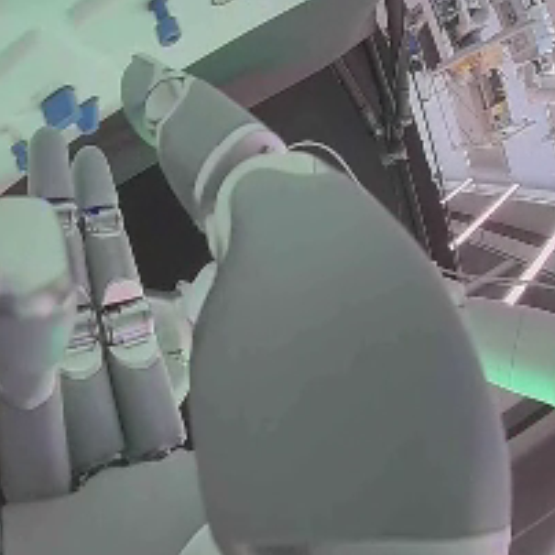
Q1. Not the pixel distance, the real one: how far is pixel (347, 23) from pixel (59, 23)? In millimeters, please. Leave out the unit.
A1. 424

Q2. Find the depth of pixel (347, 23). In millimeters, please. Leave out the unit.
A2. 462

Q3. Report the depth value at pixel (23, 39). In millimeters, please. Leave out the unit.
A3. 129

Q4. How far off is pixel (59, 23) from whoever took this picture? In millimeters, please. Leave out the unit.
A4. 136

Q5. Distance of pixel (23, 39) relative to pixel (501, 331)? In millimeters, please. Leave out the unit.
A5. 544

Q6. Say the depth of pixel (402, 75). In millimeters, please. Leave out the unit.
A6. 668

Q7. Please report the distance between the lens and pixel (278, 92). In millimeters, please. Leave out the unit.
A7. 683

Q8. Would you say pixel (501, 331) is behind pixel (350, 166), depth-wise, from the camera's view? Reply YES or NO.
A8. NO.

